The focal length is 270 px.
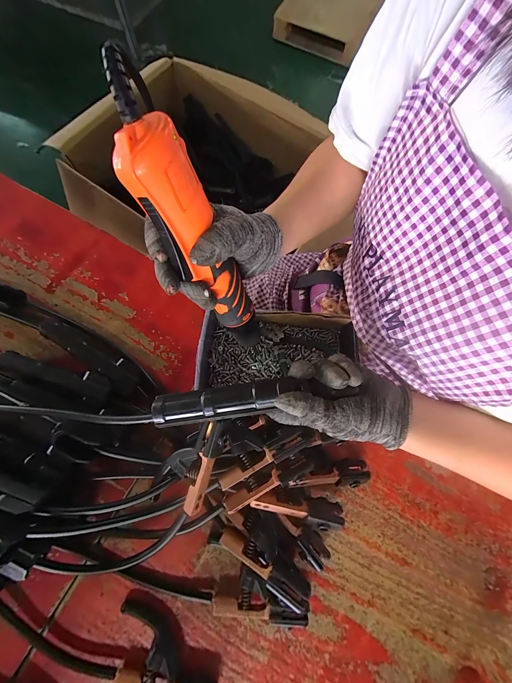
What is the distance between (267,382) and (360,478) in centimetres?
18.1

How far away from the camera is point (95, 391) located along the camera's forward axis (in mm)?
347

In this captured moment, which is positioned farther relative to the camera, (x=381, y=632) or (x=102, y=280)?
(x=102, y=280)

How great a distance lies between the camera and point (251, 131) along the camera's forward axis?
0.85 metres

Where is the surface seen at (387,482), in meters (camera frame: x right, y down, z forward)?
(0.172, 0.184, 0.355)

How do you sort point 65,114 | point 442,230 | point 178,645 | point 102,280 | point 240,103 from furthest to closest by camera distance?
1. point 65,114
2. point 240,103
3. point 102,280
4. point 178,645
5. point 442,230

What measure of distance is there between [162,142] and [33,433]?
34.1 cm

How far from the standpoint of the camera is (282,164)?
0.90 m

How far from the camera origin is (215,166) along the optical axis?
855 millimetres

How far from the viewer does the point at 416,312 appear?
232 millimetres

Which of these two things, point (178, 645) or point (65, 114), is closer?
point (178, 645)

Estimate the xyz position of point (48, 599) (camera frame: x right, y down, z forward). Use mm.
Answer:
(-237, 295, 311)

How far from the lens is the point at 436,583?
326mm

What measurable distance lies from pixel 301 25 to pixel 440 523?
2695 millimetres

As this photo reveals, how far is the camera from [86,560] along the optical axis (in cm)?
31.8

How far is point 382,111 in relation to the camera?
0.852 ft

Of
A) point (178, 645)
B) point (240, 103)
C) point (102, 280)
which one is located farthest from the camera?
point (240, 103)

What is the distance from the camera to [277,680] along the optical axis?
0.978ft

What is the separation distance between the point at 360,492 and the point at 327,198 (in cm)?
36.7

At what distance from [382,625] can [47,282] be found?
0.63 meters

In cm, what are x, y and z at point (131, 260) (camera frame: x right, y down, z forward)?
(-19.6, -12.8, 42.8)

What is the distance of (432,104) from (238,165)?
0.81 m

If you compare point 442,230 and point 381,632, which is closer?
point 442,230
